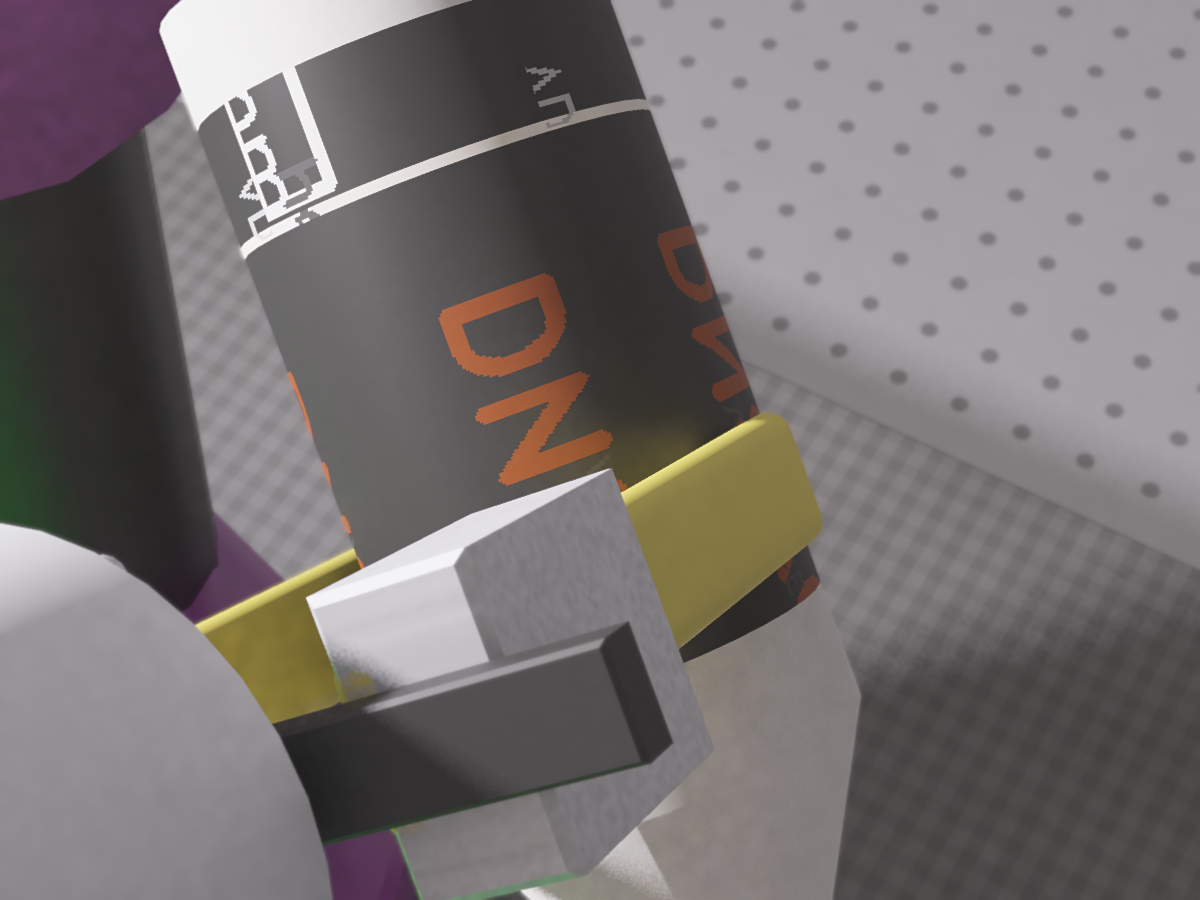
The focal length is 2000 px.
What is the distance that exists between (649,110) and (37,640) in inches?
6.01

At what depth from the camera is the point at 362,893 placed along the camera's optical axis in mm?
629

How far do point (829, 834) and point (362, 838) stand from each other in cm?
37.8

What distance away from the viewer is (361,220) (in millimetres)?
262

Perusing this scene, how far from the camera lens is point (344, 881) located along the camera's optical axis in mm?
632

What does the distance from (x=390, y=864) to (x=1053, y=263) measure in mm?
1107

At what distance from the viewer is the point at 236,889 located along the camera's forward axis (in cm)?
15.6

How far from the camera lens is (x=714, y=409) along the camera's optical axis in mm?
274

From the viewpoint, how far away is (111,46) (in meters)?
0.330

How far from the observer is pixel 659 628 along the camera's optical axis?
19.7cm

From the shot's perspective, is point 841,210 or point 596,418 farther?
point 841,210

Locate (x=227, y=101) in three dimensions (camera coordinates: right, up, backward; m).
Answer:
(-0.050, 0.047, -0.270)

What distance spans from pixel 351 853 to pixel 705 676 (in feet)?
1.295

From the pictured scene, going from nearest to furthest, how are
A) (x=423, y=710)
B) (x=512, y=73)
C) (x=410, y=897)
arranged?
(x=423, y=710), (x=512, y=73), (x=410, y=897)

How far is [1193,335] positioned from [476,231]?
1.394m

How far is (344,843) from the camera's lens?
63.9 centimetres

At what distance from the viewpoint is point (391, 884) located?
0.633 meters

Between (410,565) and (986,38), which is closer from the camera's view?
(410,565)

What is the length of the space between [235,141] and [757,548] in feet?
0.295

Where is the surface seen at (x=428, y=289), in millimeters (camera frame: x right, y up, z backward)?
(-22, 21, -261)

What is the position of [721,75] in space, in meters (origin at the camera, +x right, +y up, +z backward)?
(0.106, 0.327, -1.747)

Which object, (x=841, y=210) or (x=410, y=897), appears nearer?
(x=410, y=897)

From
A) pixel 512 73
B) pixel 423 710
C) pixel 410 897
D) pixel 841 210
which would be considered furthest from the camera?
pixel 841 210
